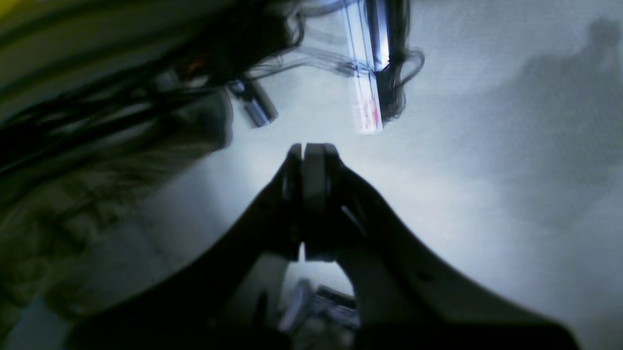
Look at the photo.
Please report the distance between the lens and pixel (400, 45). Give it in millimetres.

It's about 644 mm away.

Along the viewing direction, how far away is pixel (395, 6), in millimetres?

Its depth is about 594 mm.

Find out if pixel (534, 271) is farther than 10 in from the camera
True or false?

True.

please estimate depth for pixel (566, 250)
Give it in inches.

29.1 in from the camera.

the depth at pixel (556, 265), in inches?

The depth is 30.6 in.

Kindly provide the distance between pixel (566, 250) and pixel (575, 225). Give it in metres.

Somewhere around 0.092 m.

